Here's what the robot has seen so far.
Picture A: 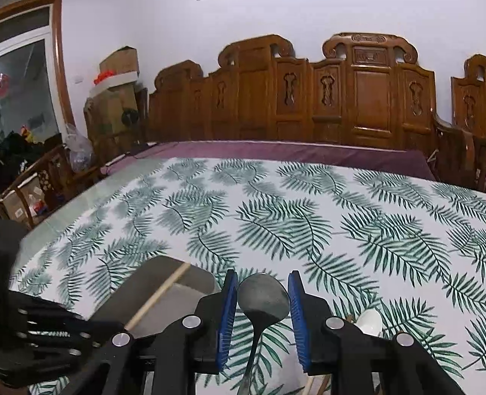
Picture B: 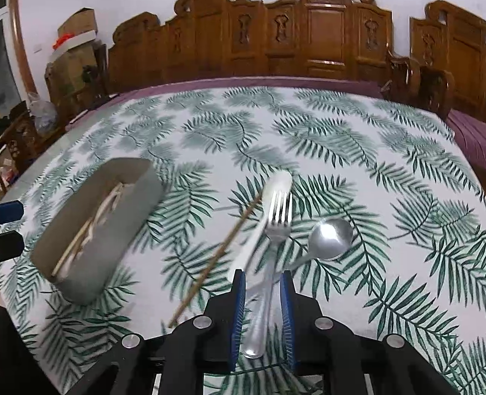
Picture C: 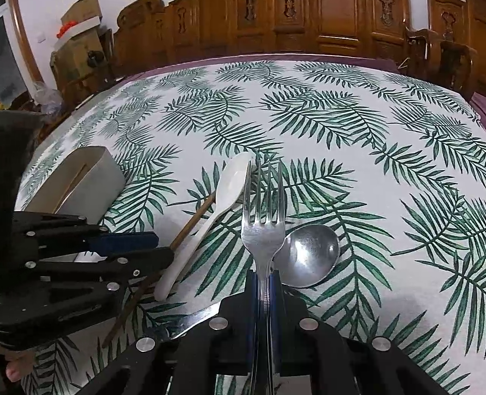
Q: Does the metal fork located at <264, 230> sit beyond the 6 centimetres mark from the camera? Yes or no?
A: yes
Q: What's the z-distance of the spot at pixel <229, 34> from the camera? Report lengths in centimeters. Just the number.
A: 112.0
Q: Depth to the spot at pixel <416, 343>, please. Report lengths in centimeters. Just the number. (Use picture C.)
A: 10.0
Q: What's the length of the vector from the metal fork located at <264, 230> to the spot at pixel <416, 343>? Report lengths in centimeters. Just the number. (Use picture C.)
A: 13.3
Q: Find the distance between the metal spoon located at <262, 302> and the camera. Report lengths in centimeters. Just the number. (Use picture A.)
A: 11.3
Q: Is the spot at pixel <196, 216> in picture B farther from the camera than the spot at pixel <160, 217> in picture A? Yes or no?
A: no
